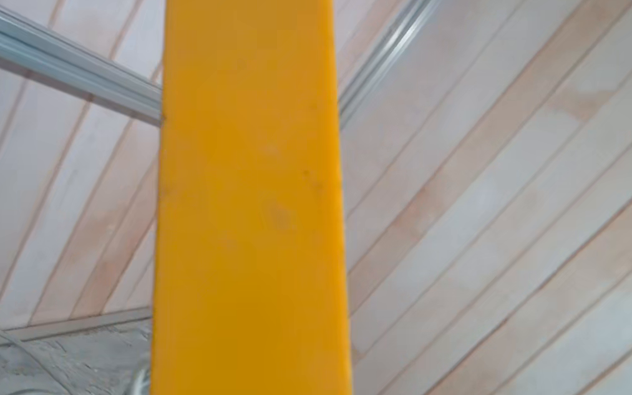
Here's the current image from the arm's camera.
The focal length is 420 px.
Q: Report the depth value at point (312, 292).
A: 5.9 cm
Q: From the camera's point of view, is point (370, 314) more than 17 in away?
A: yes
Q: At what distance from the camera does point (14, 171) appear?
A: 40.5 cm
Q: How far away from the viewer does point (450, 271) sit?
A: 78.0 cm
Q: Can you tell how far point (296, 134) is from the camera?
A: 6.4 cm
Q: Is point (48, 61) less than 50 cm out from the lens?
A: yes
